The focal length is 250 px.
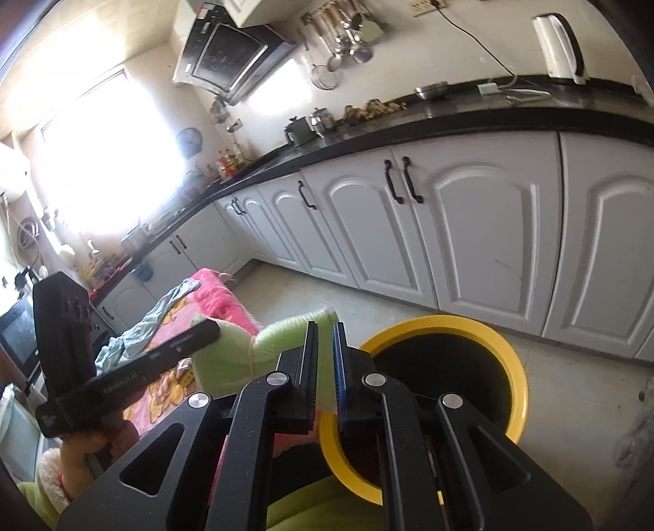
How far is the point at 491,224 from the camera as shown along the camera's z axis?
1.572ft

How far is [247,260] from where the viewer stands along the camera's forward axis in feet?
6.69

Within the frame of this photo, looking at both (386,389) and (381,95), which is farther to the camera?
(381,95)

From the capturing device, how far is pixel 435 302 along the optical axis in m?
0.82

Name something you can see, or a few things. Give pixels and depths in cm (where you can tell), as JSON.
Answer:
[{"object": "window", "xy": [102, 163]}, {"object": "black countertop", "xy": [490, 119], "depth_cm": 31.4}, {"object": "range hood", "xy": [229, 53]}, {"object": "trash bin", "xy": [517, 367], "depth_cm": 21.7}]

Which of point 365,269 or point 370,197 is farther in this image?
point 365,269

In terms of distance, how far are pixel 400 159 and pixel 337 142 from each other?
0.591 ft

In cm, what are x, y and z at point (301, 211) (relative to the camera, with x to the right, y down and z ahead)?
(-10.1, -23.7, 102.9)

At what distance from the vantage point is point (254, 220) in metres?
1.48

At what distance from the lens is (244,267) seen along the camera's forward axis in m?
2.03

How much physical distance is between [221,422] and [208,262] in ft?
6.46

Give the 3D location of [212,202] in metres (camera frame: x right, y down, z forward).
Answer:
(-0.883, -0.516, 1.787)

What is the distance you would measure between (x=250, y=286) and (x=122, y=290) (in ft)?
3.41

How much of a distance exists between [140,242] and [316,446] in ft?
6.19

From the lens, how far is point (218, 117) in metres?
1.92

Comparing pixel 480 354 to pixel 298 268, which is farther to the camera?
pixel 298 268

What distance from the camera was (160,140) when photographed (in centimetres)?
179.6

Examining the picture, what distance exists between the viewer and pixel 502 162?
1.201ft
